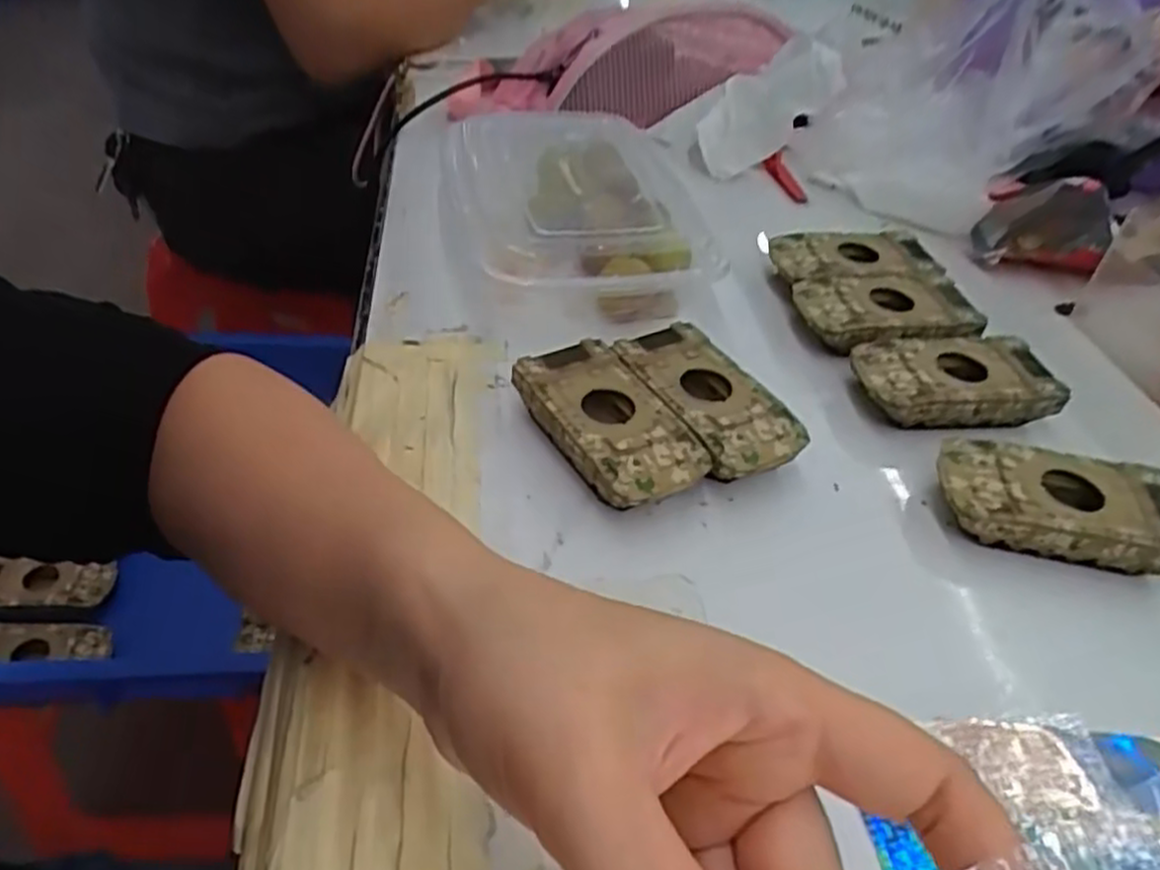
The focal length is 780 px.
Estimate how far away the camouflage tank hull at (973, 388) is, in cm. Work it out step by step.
Opposite edges: (863, 389), (1067, 387)
Real size: about 10.5 cm
Size in the image = sqrt((1067 - 863)^2 + (389 - 387)^2) = 204 px
Distance = focal length * real size / size in the image = 780 * 10.5 / 204 = 40.1 cm
